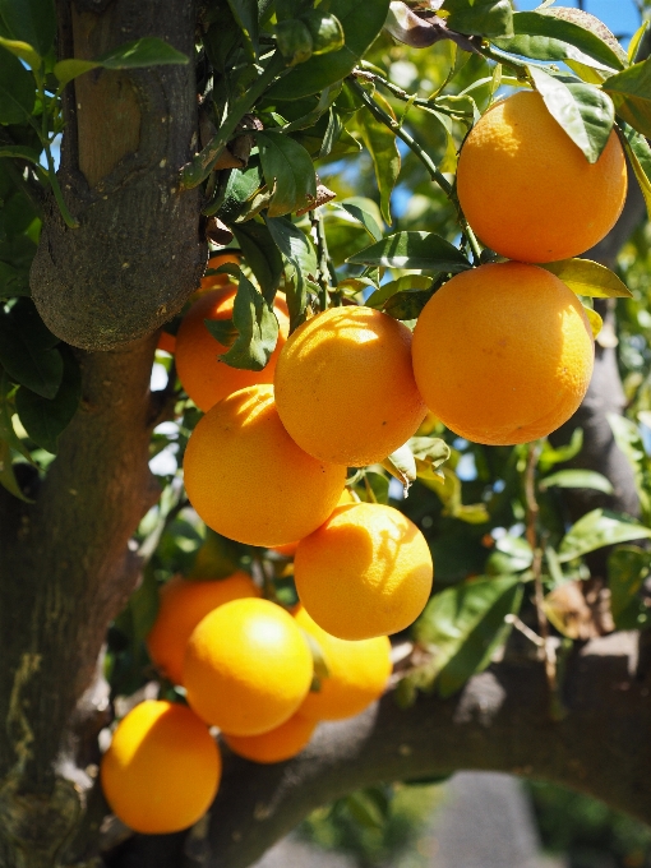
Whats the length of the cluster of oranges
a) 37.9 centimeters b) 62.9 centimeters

a

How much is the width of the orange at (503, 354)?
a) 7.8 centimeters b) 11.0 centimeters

a

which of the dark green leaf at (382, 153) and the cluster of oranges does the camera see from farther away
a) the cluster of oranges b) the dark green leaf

b

